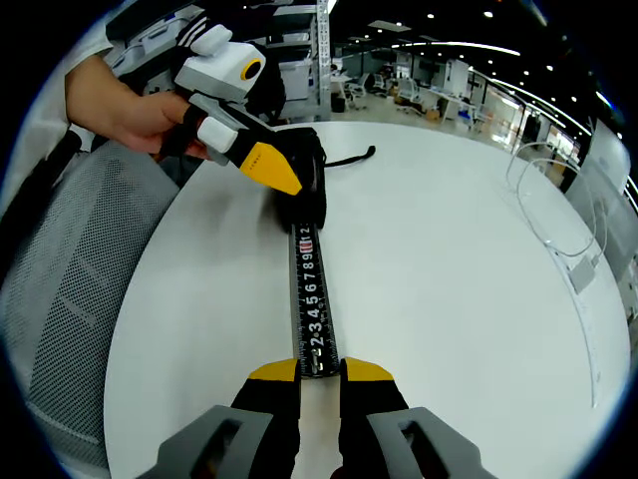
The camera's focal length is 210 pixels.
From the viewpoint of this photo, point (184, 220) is 229 mm away.
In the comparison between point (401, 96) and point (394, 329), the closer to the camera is point (394, 329).
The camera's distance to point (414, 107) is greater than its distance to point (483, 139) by 531 mm.
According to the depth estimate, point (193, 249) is 194 mm from the camera.
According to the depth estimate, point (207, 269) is 177 mm from the camera.
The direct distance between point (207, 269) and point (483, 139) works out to 4823 mm.
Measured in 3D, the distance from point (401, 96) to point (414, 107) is 411 mm.
